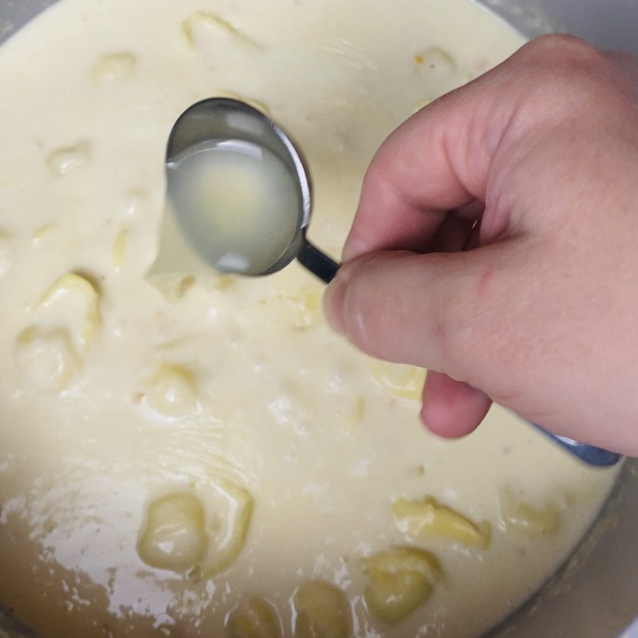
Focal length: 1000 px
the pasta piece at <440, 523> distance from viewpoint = 27.4 cm
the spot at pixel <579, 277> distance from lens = 20.4 cm
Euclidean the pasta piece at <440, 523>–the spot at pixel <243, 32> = 16.3 cm
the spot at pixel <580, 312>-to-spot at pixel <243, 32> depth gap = 11.4 cm
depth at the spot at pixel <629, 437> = 21.2 cm
